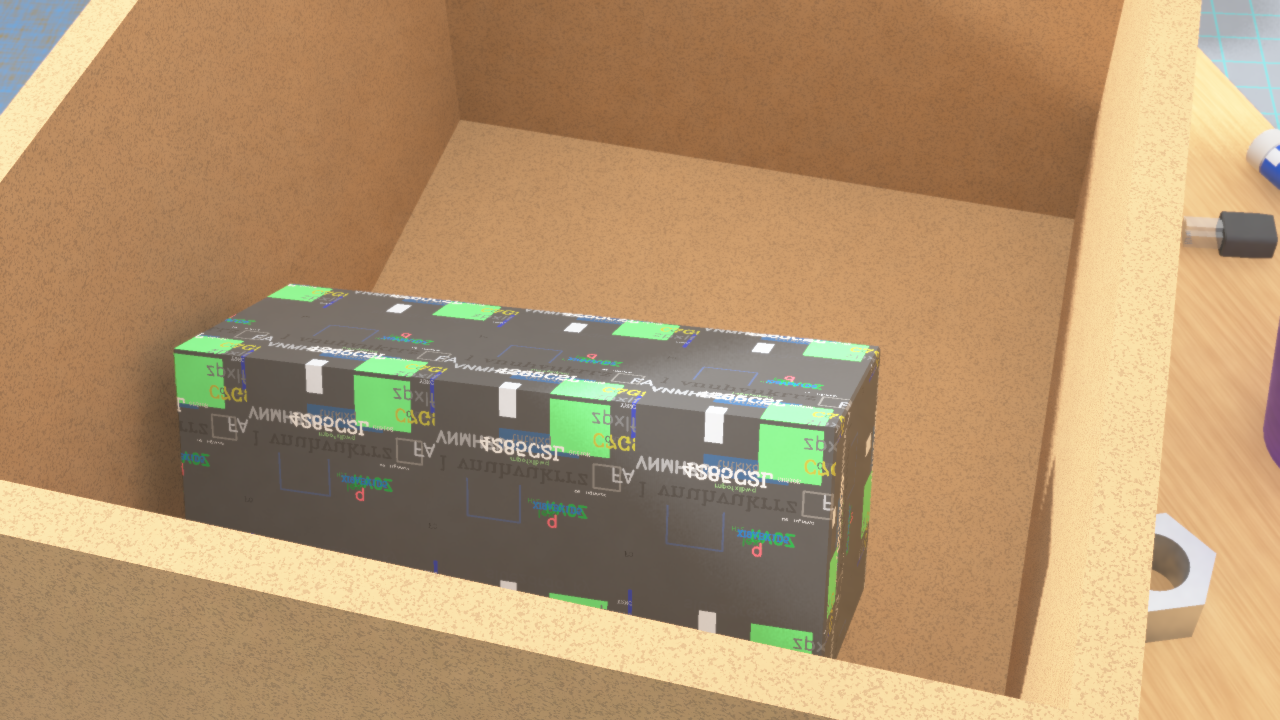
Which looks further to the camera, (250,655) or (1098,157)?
(1098,157)

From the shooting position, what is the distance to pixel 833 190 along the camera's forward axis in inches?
29.32

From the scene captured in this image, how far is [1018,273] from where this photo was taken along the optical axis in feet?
2.326

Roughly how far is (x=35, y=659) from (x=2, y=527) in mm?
53

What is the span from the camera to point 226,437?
0.518m

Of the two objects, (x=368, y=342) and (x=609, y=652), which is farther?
(x=368, y=342)

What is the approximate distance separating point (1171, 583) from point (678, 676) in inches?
12.93

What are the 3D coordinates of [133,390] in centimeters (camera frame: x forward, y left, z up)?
(52.4, 15.4, -0.9)

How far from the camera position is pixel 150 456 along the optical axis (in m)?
0.543

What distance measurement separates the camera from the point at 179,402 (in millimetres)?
519

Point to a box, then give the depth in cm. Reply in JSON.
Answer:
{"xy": [545, 454], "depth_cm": 48.9}

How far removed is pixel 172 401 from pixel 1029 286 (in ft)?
1.136

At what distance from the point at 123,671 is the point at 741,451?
171mm

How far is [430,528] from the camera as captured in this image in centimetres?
50.7

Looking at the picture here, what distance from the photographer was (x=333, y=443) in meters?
0.508

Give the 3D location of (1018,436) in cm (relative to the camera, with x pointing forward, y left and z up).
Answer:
(65.2, -14.3, -2.9)

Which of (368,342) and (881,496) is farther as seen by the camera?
(881,496)

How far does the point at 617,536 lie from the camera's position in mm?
490
